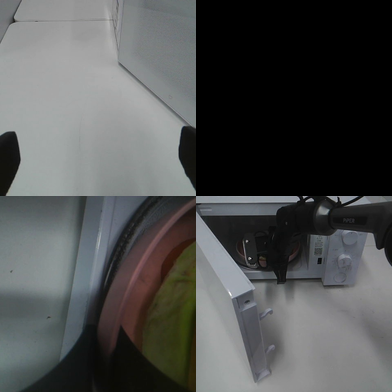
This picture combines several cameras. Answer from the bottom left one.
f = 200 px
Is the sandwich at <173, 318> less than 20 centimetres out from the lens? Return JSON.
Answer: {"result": true}
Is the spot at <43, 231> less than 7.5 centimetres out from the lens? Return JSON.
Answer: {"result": false}
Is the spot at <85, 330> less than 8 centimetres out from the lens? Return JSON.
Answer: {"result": false}
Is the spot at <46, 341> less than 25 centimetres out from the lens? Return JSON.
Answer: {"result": true}
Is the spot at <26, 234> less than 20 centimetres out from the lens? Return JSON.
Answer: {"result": true}
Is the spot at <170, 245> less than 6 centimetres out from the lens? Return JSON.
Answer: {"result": false}
